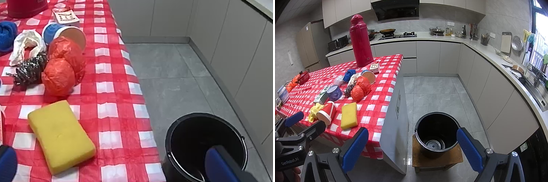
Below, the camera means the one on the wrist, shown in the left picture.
I'm about to grab the yellow sponge at [60, 137]. How wide is it? Use centimetres. Roughly is fine. Just the number.
6

For this image, determine the depth of the blue-and-tan cup at [64, 35]. Use centimetres. Roughly is fine. Just the number.
42

